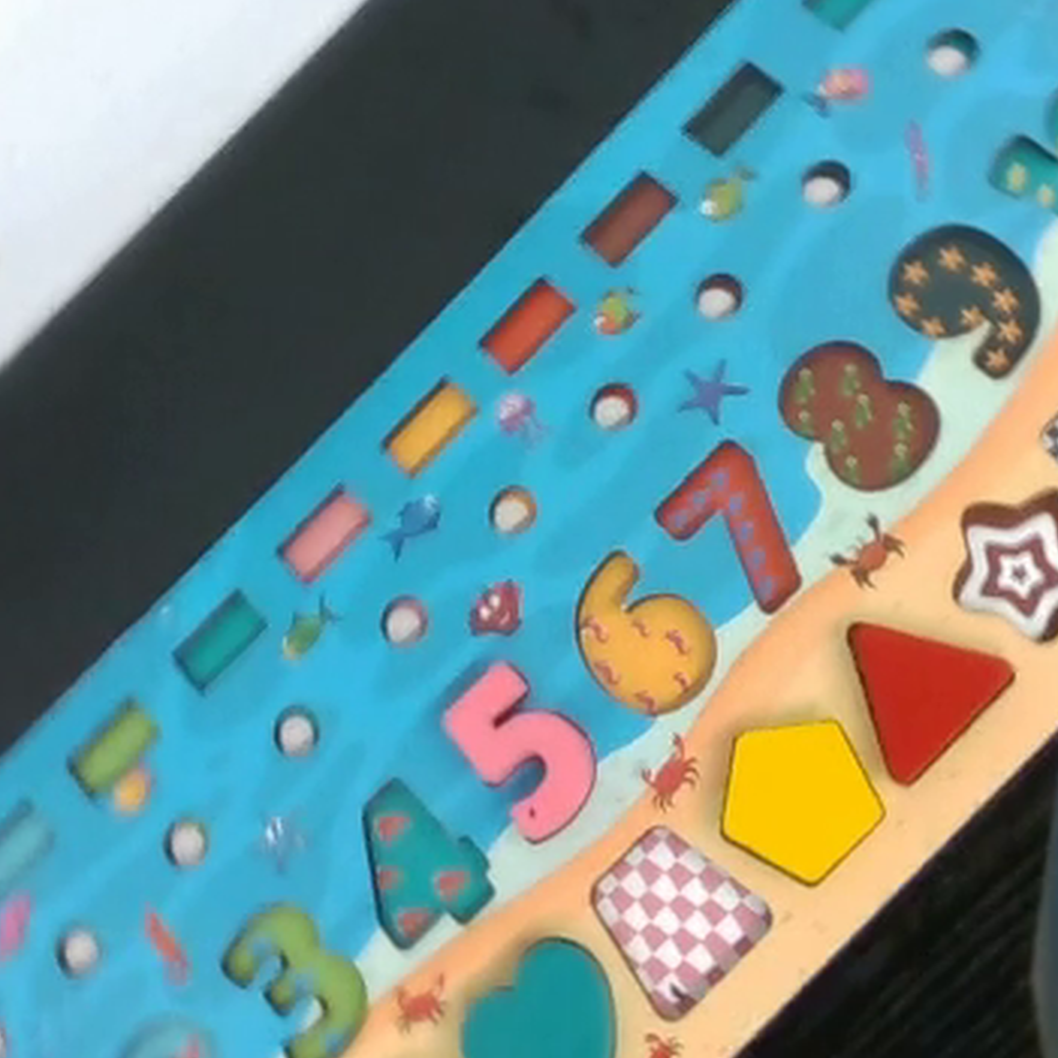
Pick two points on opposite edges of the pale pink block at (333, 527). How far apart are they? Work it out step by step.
Actual span ≈ 2.5 cm
Opposite edges: (292, 569), (358, 503)
Span in the image = sqrt((358 - 292)^2 + (569 - 503)^2) = 93 px
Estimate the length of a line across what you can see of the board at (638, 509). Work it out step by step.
Actual span ≈ 18.2 cm
Opposite edges: (439, 317), (964, 824)
Span in the image = sqrt((964 - 439)^2 + (824 - 317)^2) = 730 px
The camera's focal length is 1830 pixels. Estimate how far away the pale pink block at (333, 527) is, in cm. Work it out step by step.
Depth = focal length * actual span / span in the image = 1830 * 2.5 / 93 = 49.2 cm
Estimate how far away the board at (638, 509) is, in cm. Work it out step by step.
Depth = focal length * actual span / span in the image = 1830 * 18.2 / 730 = 45.6 cm
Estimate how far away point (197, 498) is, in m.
0.502
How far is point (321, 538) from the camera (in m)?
0.479
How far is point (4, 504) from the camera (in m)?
0.523
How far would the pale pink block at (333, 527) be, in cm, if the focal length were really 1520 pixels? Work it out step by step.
Depth = focal length * actual span / span in the image = 1520 * 2.5 / 93 = 40.9 cm
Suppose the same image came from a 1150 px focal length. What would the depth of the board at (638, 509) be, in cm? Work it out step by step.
Depth = focal length * actual span / span in the image = 1150 * 18.2 / 730 = 28.7 cm
